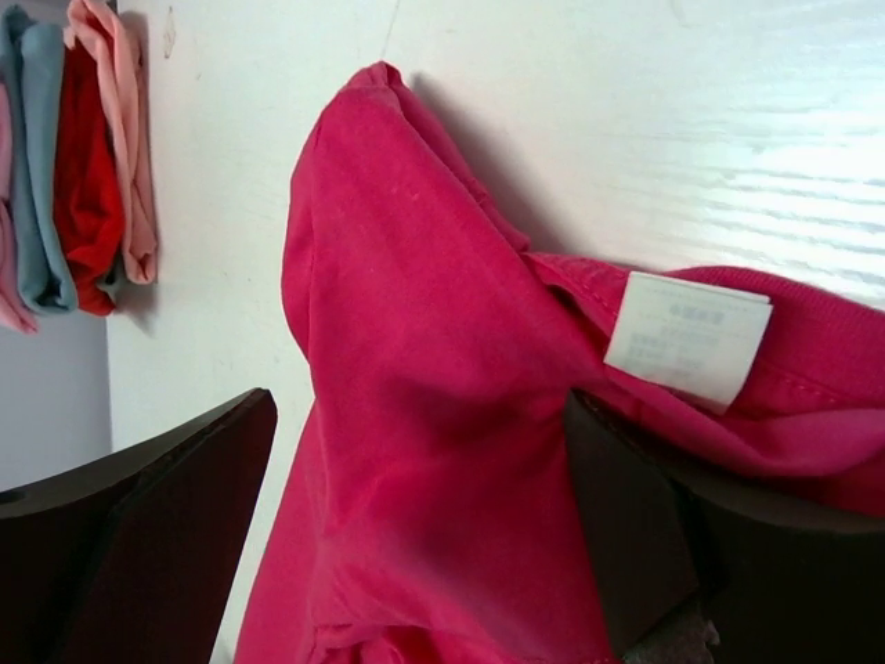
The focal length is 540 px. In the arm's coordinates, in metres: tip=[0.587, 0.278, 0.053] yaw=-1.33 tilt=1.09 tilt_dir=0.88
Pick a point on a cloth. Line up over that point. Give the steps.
Cloth: pixel (425, 542)
Where the gripper would land: (433, 398)
Offset right in the picture ≈ 0.006 m
Offset up in the picture ≈ -0.038 m
Picture right, in the arm's axes = (cos(yaw), sin(yaw)) = (cos(-1.33), sin(-1.33)) = (0.238, -0.971)
Picture up, in the arm's axes = (-sin(yaw), cos(yaw)) = (0.971, 0.238)
Move = offset right · picture right + offset up · picture up = 0.006 · (0.238, -0.971) + (-0.038) · (0.971, 0.238) = (-0.035, -0.015) m
Goal = tip + move = (0.587, 0.278) + (-0.035, -0.015) = (0.552, 0.263) m
Distance to move = √((-0.035)² + (-0.015)²) = 0.038 m
Already lined up (within 0.02 m)? 0.038 ≥ 0.02, so no
